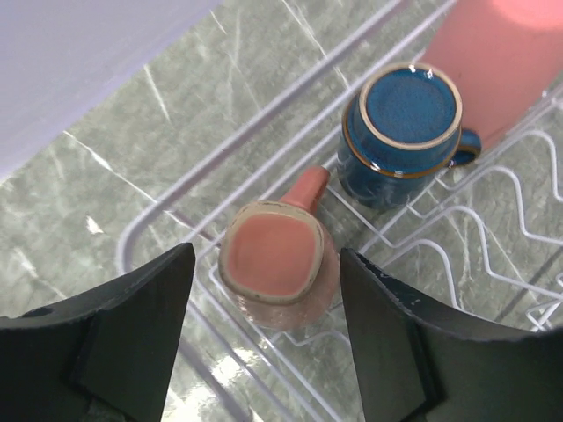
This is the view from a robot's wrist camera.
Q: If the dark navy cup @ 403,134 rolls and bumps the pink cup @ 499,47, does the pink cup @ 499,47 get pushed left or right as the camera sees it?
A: Right
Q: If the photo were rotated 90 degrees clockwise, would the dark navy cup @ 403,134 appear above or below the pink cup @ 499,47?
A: Above
